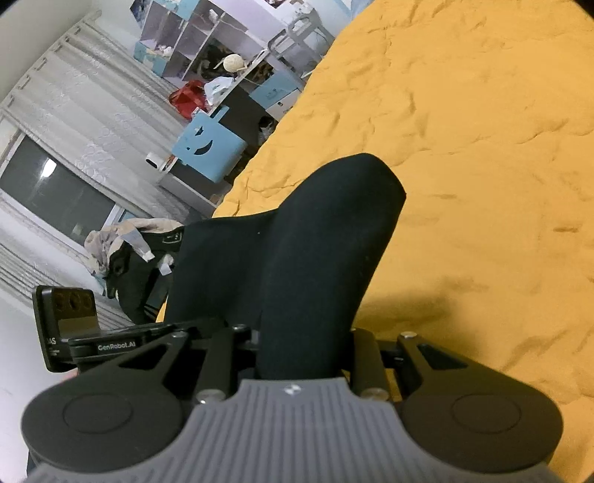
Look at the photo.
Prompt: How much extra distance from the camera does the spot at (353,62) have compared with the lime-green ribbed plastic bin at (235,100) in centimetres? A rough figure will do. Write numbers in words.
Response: lime-green ribbed plastic bin not visible

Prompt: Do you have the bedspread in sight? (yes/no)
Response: yes

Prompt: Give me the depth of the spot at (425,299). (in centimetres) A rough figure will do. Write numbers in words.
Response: thirty centimetres

